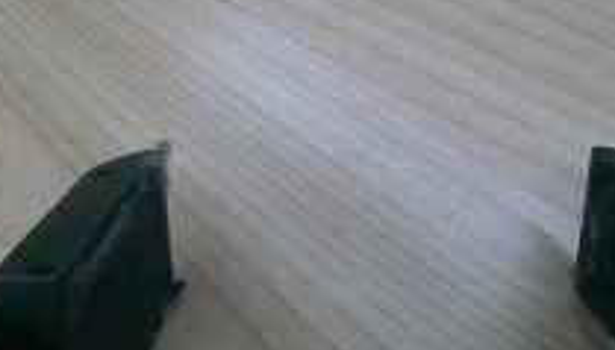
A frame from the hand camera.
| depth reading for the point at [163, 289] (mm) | 106 |
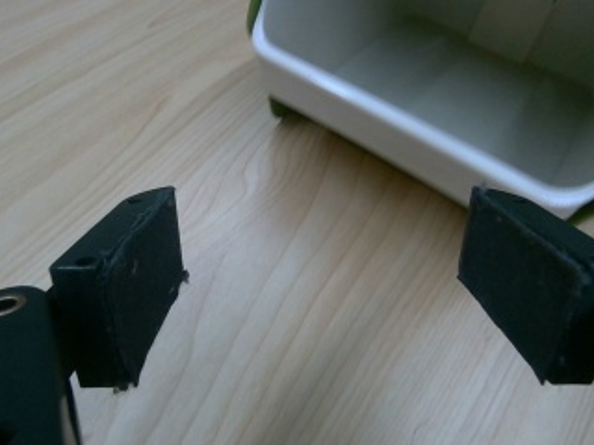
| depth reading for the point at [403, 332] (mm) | 162 |
